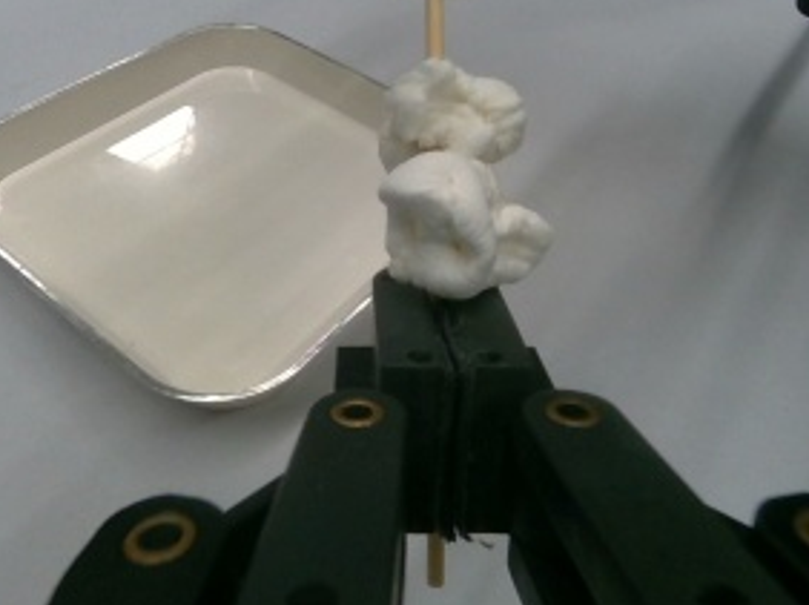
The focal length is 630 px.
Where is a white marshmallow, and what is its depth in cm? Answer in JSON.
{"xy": [454, 113], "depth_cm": 10.2}
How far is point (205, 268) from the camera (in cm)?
20.7
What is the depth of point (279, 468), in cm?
16.8
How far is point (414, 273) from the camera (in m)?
0.097
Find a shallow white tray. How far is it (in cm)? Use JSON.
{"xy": [167, 190], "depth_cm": 22.9}
